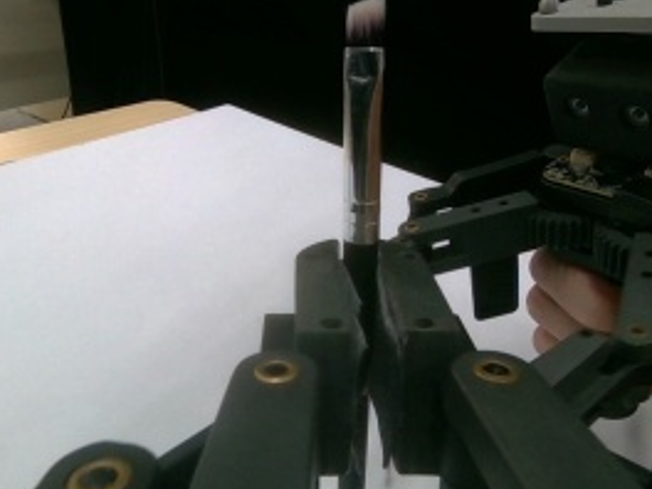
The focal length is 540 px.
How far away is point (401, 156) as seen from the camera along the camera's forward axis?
106.8 cm

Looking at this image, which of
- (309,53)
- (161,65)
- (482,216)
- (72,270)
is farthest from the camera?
(161,65)

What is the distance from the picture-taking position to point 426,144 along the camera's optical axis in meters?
1.027

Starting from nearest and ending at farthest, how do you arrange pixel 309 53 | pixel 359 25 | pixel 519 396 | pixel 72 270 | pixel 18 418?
1. pixel 519 396
2. pixel 359 25
3. pixel 18 418
4. pixel 72 270
5. pixel 309 53

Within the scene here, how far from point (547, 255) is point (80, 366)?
21.3 centimetres

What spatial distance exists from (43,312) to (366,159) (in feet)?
0.809

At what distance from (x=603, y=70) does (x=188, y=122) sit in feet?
1.452

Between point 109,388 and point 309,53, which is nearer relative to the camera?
point 109,388

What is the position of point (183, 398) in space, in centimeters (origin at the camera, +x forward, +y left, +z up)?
(24.5, 6.6, -7.2)

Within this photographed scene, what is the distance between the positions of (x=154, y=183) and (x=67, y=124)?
0.629ft

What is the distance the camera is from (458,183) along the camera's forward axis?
0.209 metres

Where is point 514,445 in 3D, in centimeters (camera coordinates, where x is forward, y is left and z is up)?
(5.7, -2.0, -2.1)

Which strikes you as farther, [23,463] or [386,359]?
[23,463]

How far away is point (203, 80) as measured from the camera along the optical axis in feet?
4.356

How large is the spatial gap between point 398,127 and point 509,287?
2.849 feet

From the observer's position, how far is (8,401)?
22.4cm

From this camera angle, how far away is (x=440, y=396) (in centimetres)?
7.8

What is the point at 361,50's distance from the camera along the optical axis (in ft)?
0.279

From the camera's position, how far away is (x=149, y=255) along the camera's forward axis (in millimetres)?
336

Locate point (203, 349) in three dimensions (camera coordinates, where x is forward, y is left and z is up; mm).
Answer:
(275, 64, -55)

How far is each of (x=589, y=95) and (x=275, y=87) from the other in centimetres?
108.2

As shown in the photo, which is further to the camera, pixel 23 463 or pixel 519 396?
pixel 23 463

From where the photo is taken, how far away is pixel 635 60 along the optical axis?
173 mm
